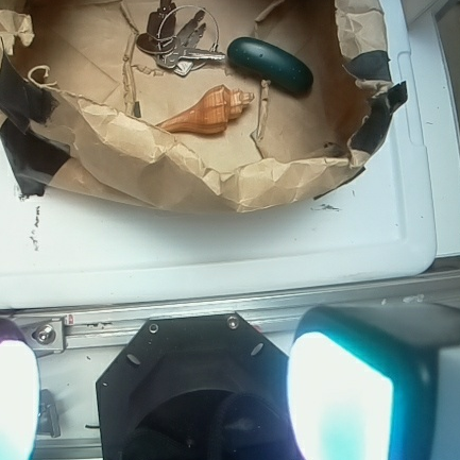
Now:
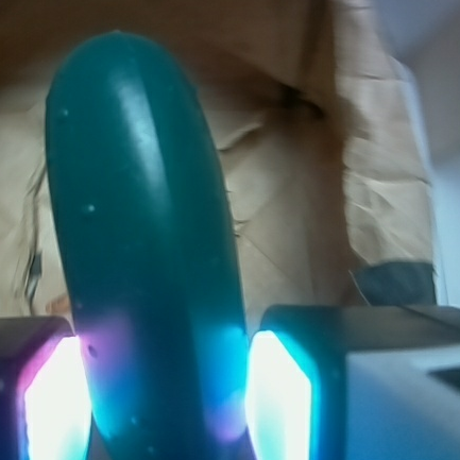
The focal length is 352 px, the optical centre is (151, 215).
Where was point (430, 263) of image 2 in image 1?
[385, 52]
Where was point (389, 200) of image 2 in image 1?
[360, 22]
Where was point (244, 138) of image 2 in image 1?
[272, 12]
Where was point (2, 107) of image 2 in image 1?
[99, 3]
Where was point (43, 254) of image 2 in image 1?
[140, 102]
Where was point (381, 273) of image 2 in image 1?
[358, 60]
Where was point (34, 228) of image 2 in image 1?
[133, 85]
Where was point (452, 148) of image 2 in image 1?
[423, 17]
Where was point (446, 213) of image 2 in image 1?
[421, 65]
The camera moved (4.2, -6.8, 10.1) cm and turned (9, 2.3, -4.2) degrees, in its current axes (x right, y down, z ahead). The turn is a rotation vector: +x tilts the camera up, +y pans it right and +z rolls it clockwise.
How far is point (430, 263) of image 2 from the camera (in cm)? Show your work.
Match in image 1: (385, 52)
Lens distortion: too large to triangulate
Estimated depth ≈ 10.6 cm
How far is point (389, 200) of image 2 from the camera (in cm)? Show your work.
Match in image 1: (360, 22)
Lens distortion: too large to triangulate
Estimated depth ≈ 11.6 cm
